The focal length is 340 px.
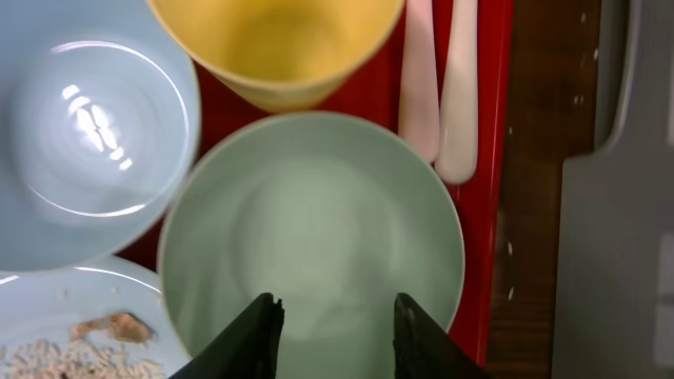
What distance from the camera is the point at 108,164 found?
0.541 feet

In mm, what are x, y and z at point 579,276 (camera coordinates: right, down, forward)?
(134, 48, 187)

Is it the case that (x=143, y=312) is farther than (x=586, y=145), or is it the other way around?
(x=586, y=145)

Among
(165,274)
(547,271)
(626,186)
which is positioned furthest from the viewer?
(547,271)

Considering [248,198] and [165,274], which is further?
[248,198]

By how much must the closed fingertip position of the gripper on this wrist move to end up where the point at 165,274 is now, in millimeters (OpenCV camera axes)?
(-62, -3, 30)

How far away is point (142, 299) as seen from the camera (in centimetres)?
16.5

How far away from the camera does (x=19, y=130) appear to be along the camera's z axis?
0.16m

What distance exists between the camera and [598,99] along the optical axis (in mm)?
202

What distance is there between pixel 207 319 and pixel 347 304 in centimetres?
7.1

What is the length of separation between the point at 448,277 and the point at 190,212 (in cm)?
11.0

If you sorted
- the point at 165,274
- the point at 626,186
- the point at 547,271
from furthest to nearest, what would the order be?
1. the point at 547,271
2. the point at 626,186
3. the point at 165,274

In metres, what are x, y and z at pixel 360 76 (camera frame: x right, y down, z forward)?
(0.013, -0.061, 0.184)

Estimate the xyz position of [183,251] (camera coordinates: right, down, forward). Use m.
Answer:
(-0.061, 0.024, 0.134)

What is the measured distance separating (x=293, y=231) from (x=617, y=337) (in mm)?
169

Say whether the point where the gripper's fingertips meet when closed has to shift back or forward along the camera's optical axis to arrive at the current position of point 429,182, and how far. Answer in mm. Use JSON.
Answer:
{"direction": "forward", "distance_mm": 48}

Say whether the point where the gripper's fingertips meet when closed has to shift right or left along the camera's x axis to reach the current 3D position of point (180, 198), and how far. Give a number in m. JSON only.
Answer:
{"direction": "left", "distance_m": 0.056}

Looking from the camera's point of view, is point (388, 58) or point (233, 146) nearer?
point (233, 146)

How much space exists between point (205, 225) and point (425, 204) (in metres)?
0.10

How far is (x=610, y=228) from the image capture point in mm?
171

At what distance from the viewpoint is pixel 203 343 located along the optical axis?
0.440 ft

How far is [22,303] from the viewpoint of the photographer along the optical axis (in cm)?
16.0

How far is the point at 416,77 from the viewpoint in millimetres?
179

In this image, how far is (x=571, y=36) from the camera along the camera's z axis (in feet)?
0.67

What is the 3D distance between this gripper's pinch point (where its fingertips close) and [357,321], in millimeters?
91

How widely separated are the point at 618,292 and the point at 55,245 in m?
0.26

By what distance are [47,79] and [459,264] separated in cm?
20.7
